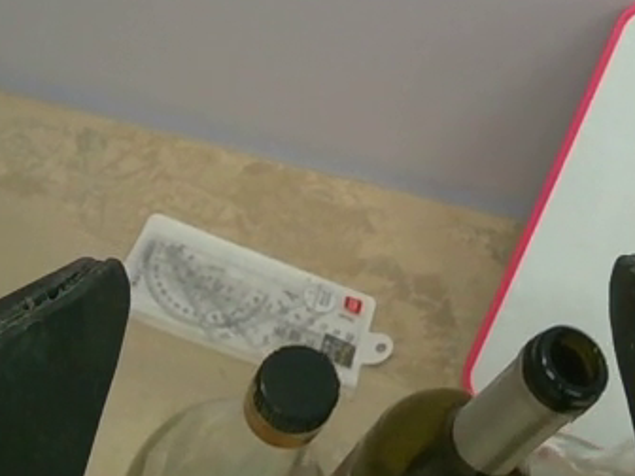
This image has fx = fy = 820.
Q1. Quick check: is the black cap at (291,386) less than 3 in wide? Return a boolean.
A1. true

Q2. Considering only horizontal position, should the white protractor case at (220,295) be moved right or left to be centred in the frame?
A2. right

Q3. Versus the white protractor case at (220,295), is the black cap at (291,386) closer or farther in camera depth?
A3. closer

